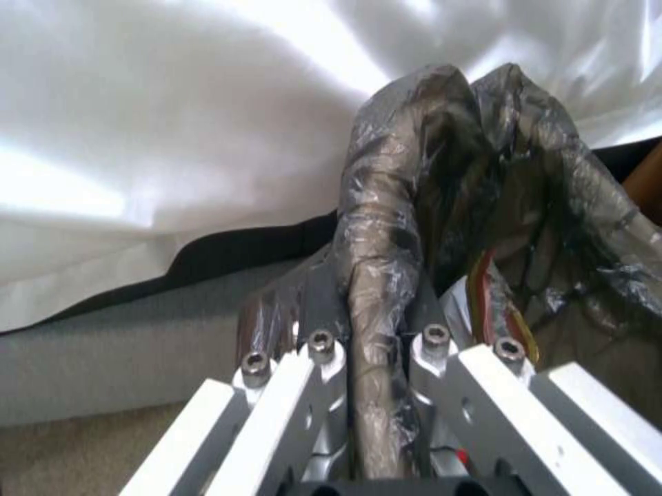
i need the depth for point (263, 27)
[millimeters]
155 mm
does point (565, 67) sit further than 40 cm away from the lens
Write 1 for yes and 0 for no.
0
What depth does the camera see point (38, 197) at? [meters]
0.157 m
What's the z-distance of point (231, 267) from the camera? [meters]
0.347 m
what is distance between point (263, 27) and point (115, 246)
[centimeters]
13.6 cm
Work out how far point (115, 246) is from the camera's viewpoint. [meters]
0.206 m
